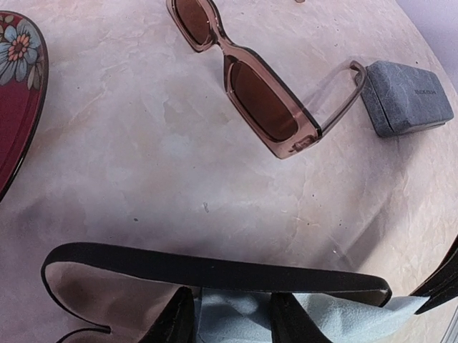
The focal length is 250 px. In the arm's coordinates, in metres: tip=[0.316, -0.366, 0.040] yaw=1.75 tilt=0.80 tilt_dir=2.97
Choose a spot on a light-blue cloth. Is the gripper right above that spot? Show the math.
Light-blue cloth: pixel (231, 317)
Where the gripper would land: (224, 292)
Gap right in the picture ≈ 0.005 m
Gap up in the picture ≈ -0.013 m
Picture right, in the arm's axes = (cos(yaw), sin(yaw)) = (cos(1.75), sin(1.75)) = (-0.178, 0.984)
Picture up, in the arm's axes = (-sin(yaw), cos(yaw)) = (-0.984, -0.178)
Move = gap right × picture right + gap up × picture up = 0.005 × (-0.178, 0.984) + (-0.013) × (-0.984, -0.178) = (0.012, 0.007) m
Target = tip + move = (0.316, -0.366) + (0.012, 0.007) = (0.328, -0.359) m
Length of the move = √(0.012² + 0.007²) = 0.014 m
Lined up (within 0.02 m)? 0.014 < 0.02, so yes
